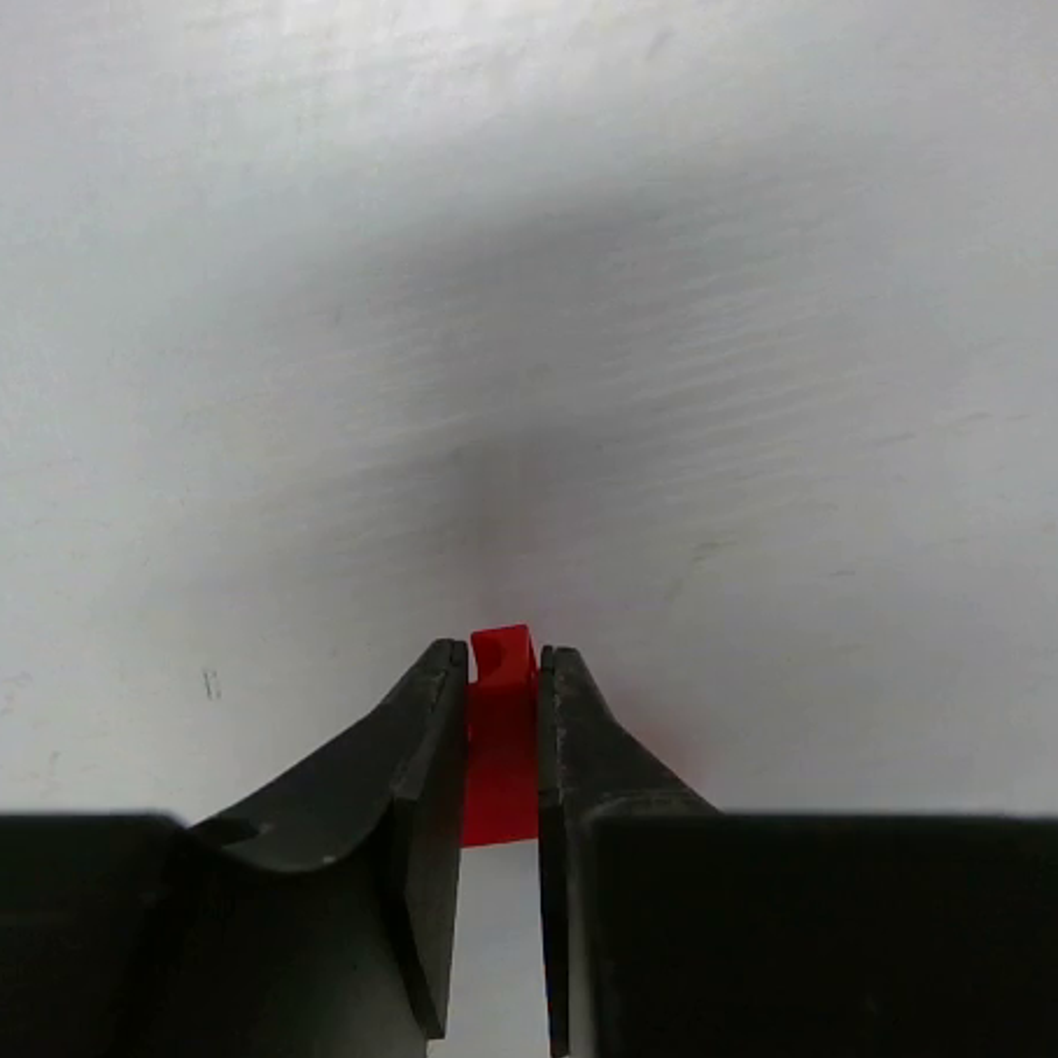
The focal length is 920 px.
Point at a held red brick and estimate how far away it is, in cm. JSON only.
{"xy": [495, 765], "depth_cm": 14.7}
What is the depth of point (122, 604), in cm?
17.7
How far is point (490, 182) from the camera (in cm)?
14.7
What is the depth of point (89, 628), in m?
0.179
